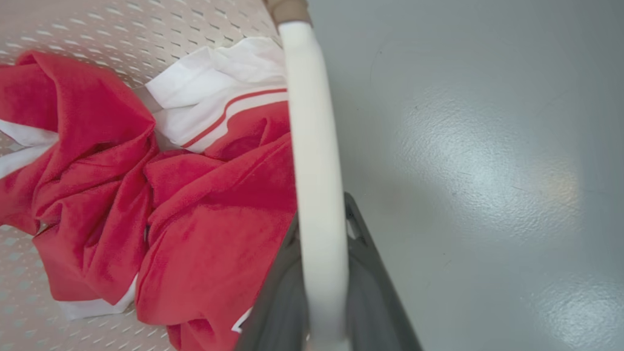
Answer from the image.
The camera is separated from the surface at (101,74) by 18.8 centimeters.
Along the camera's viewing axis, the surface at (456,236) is 21.3 centimeters out.
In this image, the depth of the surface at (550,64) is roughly 18.2 centimeters.
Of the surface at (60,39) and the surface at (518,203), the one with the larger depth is the surface at (518,203).
